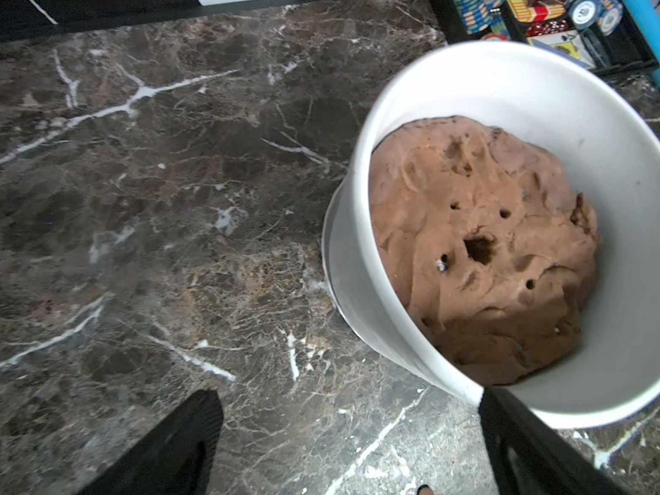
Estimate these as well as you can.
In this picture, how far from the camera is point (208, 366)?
about 27.1 centimeters

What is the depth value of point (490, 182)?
about 20.1 centimeters

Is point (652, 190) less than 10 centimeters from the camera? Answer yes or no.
no

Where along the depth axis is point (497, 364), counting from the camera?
about 16.7 centimeters

